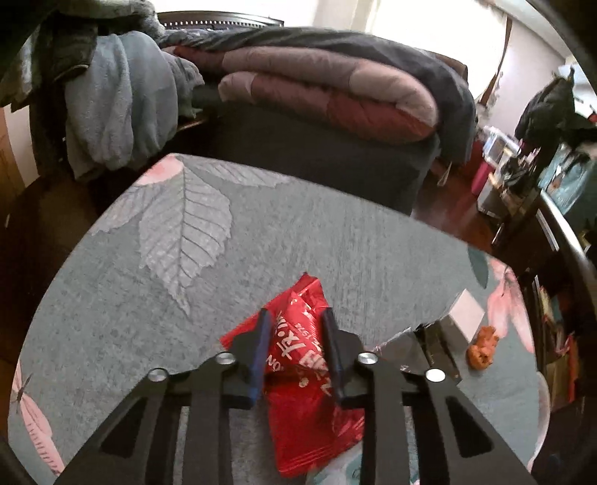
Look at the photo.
Find the red wrapper and give the pixel. x=313, y=402
I want to know how far the spot at x=471, y=278 is from the camera. 216 millimeters
distance camera the red snack bag 92 millimeters
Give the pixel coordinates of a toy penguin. I don't see the toy penguin anywhere in the frame.
How far off is the spot at x=281, y=410 from whoever took this picture? 88 millimeters
